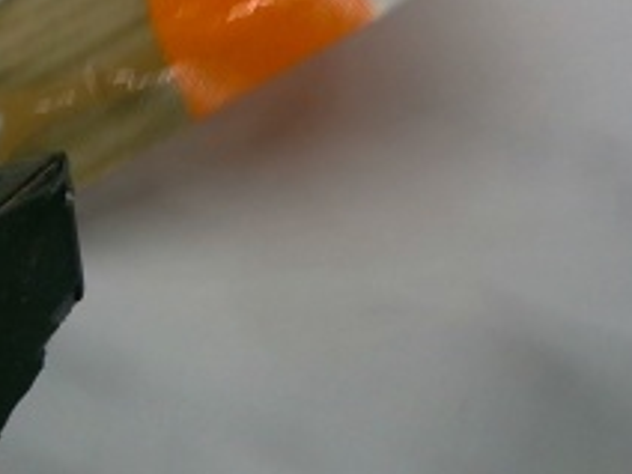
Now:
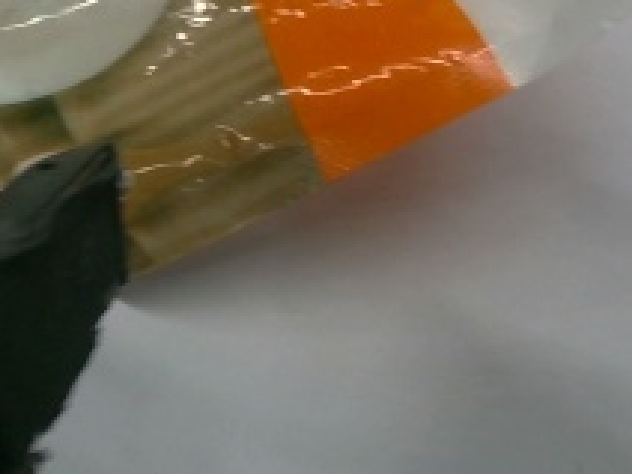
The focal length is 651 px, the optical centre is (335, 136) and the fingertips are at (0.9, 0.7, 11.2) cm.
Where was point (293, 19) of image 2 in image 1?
out of view
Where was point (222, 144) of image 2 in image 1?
[90, 87]
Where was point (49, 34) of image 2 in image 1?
out of view
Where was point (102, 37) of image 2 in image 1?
out of view
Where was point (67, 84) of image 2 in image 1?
out of view
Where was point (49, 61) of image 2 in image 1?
out of view
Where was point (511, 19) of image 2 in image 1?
out of view
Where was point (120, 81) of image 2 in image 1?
out of view
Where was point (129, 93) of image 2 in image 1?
[4, 39]
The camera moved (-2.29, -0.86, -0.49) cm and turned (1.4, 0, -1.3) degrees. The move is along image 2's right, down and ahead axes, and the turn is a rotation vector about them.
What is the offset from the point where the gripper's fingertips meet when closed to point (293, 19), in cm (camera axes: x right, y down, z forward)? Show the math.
Same point in image 1: out of view, so can't triangulate
Depth by eye: about 13.1 cm
Right of the camera = (x - centre x) * depth / focal length = (293 - 335) * 13.1 / 651 = -0.8 cm
Down from the camera = (y - centre y) * depth / focal length = (19 - 136) * 13.1 / 651 = -2.4 cm
Offset = (right, down, depth) - fingertips = (-0.8, -2.4, 13.1) - (0.9, 0.7, 11.2) = (-1.7, -3.1, 1.9) cm
Between the fingers? no
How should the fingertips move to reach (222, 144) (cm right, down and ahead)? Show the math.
Same point in image 1: (90, 87)
Lens distortion: small
With the camera's turn undone = (90, 87) rotated by (-1.4, 0, 1.3) degrees = (91, 97)
Parallax in x = 91 - 222 = -131 px
Pixels from centre = 91 - 335 = -244 px
Depth = (focal length * move right - pixels from centre * move ahead) / parallax = (651 * (-2.29) - (-244) * (-0.49)) / (-131) = (-1490.79 - 119.56) / (-131) = -1610.35 / (-131) = 12.3 cm
Right of the camera = (x - centre x) * depth / focal length = (222 - 335) * 12.3 / 651 = -2.1 cm
Down from the camera = (y - centre y) * depth / focal length = (144 - 136) * 12.3 / 651 = 0.2 cm
Offset = (right, down, depth) - fingertips = (-2.1, 0.2, 12.3) - (0.9, 0.7, 11.2) = (-3.0, -0.5, 1.1) cm
Between the fingers? maybe
